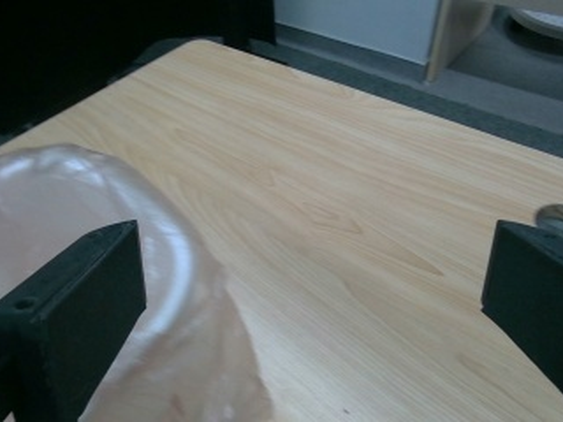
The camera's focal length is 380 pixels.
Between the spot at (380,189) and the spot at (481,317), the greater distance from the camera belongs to the spot at (380,189).
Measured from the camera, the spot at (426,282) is 29cm away.
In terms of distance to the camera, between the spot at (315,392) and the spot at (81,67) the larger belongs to the spot at (81,67).
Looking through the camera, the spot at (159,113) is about 47cm away.
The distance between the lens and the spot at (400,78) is 155cm.
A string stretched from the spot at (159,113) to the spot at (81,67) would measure 107cm.
